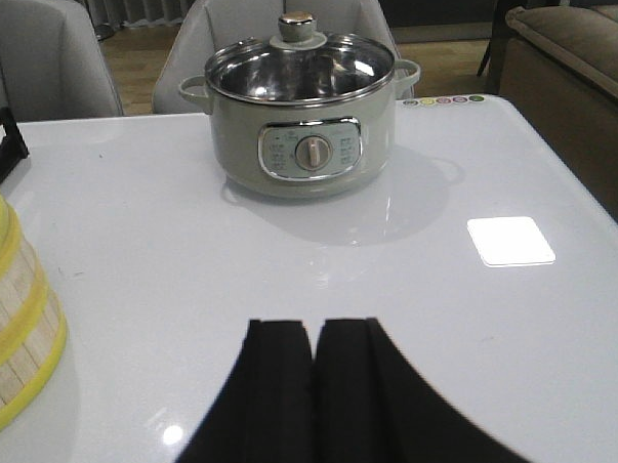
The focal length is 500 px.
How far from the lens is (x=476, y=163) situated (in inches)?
27.36

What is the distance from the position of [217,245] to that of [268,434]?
507 millimetres

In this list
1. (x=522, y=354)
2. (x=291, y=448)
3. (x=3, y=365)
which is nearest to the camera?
(x=291, y=448)

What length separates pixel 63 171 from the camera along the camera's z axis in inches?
28.25

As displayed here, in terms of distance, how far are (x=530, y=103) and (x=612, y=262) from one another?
3.558 feet

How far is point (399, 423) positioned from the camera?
3.09 inches

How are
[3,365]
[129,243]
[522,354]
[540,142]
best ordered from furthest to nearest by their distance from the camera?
1. [540,142]
2. [129,243]
3. [522,354]
4. [3,365]

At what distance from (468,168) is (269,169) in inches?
11.16

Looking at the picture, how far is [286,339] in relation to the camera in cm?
10.6

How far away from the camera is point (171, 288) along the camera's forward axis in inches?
20.68

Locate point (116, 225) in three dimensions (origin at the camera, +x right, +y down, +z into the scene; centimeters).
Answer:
(-23.3, -0.7, 61.4)

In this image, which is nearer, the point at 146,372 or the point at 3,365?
the point at 3,365

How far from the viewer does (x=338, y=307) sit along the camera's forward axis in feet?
1.602

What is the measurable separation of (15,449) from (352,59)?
0.532 metres

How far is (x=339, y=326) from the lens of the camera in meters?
0.111

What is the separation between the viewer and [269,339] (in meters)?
0.106

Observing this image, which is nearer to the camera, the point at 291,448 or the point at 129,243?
the point at 291,448

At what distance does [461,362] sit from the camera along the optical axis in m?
0.436

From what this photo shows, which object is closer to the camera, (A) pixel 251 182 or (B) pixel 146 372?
(B) pixel 146 372

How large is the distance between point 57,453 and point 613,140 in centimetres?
121.3

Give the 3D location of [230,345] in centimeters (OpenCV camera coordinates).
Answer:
(-7.2, 10.4, 46.3)

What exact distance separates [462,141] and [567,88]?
0.741 metres

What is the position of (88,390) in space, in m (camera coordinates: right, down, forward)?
(-0.186, 0.135, 0.433)
